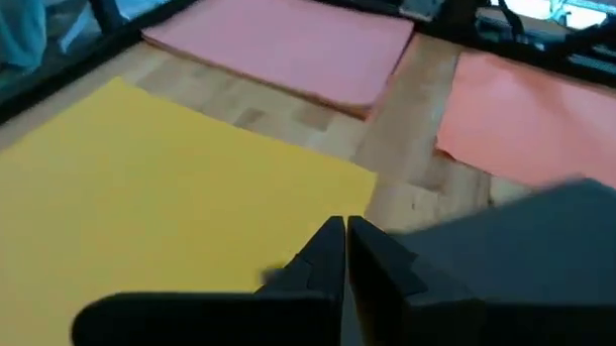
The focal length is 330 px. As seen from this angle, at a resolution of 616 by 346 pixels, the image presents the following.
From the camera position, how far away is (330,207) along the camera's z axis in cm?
28.2

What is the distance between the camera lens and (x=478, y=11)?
47.4cm

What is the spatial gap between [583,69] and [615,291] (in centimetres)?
36.2

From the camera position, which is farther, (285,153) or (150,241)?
(285,153)

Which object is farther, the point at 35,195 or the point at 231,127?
the point at 231,127

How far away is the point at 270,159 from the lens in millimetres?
312

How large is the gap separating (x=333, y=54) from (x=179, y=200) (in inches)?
11.45

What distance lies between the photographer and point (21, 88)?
325 millimetres

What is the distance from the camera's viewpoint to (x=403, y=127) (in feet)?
1.19

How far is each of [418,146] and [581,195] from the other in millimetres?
146

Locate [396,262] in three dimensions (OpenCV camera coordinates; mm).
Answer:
(19, 20, 71)

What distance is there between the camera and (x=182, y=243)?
0.807 ft

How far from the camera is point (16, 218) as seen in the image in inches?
9.69

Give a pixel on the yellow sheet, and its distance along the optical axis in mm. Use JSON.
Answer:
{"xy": [135, 196], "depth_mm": 270}

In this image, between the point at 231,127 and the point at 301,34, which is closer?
the point at 231,127

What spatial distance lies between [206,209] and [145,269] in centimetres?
6.3

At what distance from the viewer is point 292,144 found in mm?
329

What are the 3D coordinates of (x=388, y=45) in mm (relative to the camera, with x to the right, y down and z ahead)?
(117, -185, 477)
